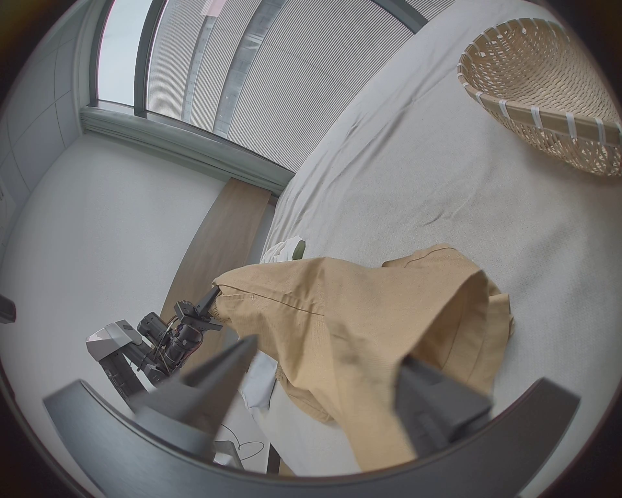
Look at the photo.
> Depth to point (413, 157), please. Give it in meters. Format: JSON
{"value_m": 0.237}
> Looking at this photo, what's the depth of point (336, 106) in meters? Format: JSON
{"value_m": 0.879}
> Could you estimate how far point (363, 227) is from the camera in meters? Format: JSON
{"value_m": 0.305}
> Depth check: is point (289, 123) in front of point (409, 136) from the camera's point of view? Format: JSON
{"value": false}
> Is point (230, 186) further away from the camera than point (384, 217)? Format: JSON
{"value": true}
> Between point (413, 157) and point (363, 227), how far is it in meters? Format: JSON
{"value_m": 0.154}
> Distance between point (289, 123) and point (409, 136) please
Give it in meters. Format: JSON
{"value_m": 1.071}
